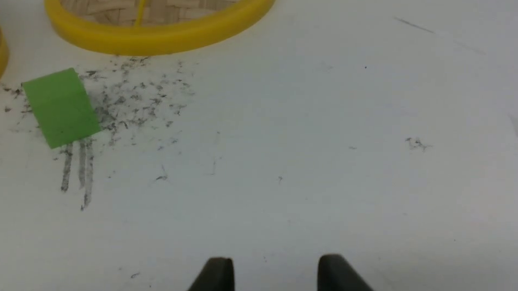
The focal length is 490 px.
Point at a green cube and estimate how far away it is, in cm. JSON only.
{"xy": [55, 92], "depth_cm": 31.9}
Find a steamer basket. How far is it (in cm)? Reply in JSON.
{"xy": [130, 6], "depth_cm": 42.2}
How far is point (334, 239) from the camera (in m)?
0.26
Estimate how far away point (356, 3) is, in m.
0.45
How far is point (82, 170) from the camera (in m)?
0.32
